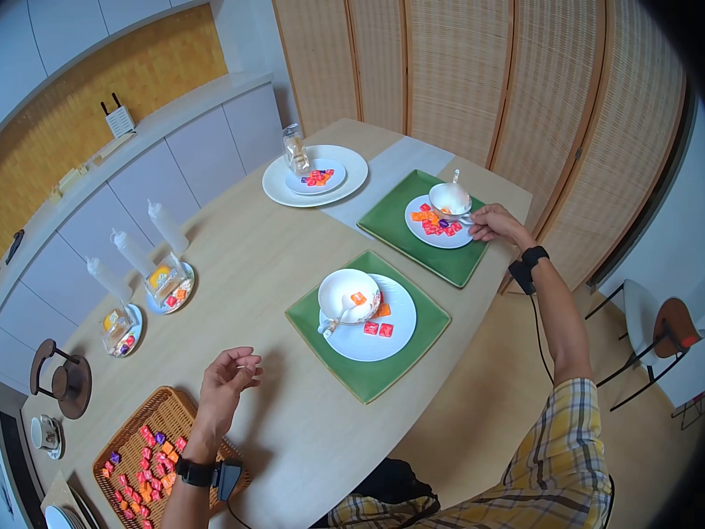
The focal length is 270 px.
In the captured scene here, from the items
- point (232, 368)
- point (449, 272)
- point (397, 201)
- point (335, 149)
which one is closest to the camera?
point (232, 368)

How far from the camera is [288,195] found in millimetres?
710

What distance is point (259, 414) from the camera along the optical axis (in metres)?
0.403

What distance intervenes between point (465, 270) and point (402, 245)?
149mm

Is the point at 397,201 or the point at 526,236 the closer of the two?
the point at 526,236

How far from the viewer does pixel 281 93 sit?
6.148ft

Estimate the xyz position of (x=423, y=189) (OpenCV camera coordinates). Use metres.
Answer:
(0.194, -0.203, 0.700)

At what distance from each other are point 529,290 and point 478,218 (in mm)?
184

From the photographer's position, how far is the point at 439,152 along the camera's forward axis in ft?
2.700

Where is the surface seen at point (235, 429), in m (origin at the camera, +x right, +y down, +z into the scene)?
(-0.200, 0.296, 0.386)

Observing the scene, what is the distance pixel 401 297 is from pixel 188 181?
170.0cm

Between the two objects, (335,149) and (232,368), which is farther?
(335,149)

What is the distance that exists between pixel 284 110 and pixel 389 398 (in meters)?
2.347

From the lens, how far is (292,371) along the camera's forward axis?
43.8 centimetres

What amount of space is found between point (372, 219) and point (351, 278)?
19.4 cm

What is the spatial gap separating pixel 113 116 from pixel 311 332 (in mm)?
2100

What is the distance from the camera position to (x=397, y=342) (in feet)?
1.498

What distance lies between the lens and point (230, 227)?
664 mm

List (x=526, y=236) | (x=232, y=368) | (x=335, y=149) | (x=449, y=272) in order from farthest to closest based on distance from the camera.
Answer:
1. (x=335, y=149)
2. (x=449, y=272)
3. (x=526, y=236)
4. (x=232, y=368)

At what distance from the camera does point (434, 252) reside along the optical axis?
58.2 cm

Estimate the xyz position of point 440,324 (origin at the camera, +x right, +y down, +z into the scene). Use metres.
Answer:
(0.164, 0.108, 0.472)

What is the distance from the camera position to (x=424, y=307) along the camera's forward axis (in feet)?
1.620
